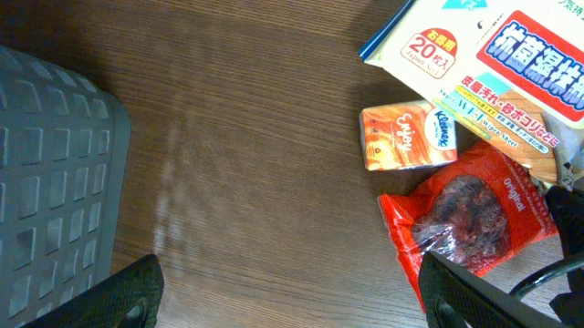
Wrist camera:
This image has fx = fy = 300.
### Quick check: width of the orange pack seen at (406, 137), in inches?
3.0

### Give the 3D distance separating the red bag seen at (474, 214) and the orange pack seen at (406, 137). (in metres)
0.085

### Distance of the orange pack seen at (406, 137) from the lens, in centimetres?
24.7

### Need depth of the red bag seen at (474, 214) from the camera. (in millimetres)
242

